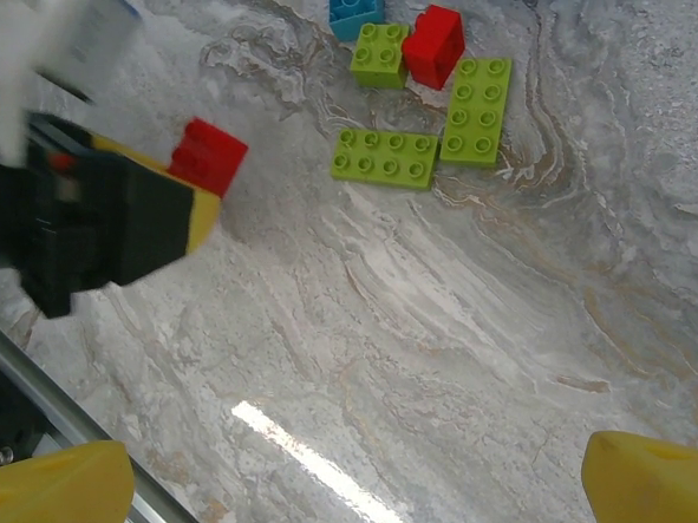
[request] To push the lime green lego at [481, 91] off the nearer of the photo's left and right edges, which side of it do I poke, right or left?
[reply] left
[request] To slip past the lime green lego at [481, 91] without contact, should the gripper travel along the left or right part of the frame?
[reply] left
